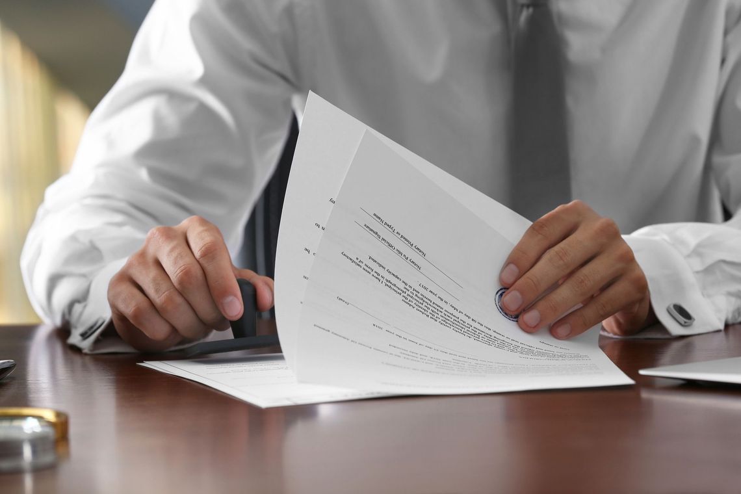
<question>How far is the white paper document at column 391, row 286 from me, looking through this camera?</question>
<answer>578 mm</answer>
